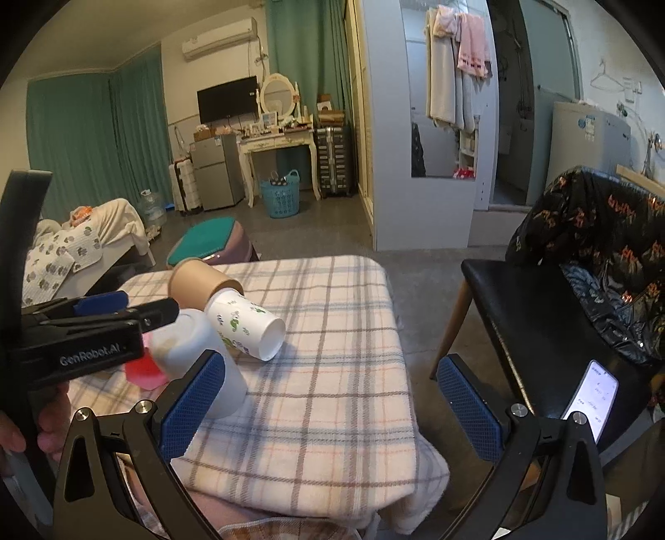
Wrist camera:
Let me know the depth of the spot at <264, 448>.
19.7 cm
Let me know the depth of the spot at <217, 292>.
30.3 cm
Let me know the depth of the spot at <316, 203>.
239.7 cm
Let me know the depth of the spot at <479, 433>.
6.5 cm
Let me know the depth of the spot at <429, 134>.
114.1 cm
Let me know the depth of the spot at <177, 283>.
31.4 cm
